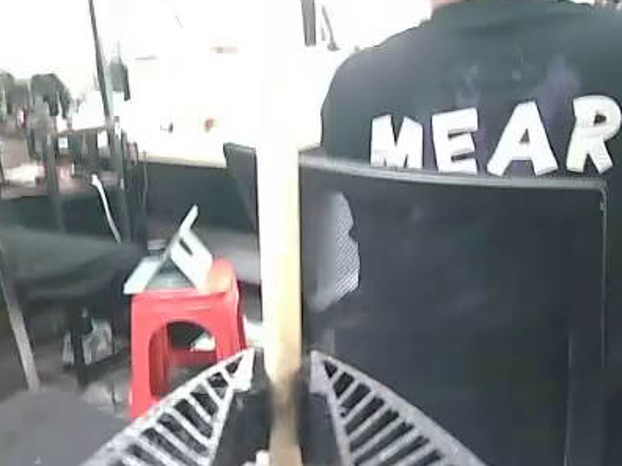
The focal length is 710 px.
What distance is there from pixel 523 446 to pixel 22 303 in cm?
128.4

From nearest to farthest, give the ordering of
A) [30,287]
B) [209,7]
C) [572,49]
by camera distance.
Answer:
1. [572,49]
2. [30,287]
3. [209,7]

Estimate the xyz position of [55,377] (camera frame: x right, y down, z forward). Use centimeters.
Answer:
(-67.2, 38.1, 189.3)

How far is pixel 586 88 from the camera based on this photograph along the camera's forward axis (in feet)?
2.16

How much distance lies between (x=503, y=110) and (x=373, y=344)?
0.30 metres

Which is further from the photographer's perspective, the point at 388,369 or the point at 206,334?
the point at 206,334

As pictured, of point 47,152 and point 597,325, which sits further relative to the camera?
point 47,152

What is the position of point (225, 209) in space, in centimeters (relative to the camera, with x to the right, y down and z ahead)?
(-25.0, -6.9, 208.8)

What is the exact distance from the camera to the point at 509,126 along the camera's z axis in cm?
68.7

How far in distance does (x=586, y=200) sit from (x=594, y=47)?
146 millimetres

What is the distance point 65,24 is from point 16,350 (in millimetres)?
1151

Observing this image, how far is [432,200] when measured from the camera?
68.1 centimetres

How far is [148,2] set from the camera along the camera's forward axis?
2.41 m

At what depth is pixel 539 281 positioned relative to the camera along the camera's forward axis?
2.274 ft

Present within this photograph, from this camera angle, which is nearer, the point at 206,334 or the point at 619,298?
the point at 619,298

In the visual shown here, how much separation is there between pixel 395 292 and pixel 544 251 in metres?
0.17

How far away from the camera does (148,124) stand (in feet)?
6.98

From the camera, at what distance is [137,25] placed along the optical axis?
2.45 meters

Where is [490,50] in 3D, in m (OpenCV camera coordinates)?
(0.178, -0.180, 0.705)

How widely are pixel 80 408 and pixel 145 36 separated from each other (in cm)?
202.5

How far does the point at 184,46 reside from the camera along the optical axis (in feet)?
7.84

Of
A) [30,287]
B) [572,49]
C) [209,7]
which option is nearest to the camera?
[572,49]

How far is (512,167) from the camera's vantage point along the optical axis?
0.69 metres
